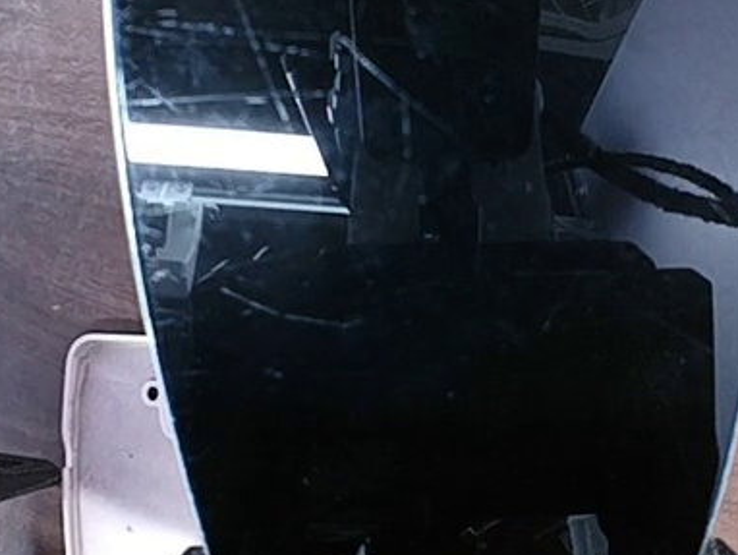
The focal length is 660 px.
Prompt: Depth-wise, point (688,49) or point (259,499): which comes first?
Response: Point (688,49)

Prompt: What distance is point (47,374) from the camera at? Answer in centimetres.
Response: 29.1 centimetres

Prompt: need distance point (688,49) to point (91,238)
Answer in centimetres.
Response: 29.3 centimetres

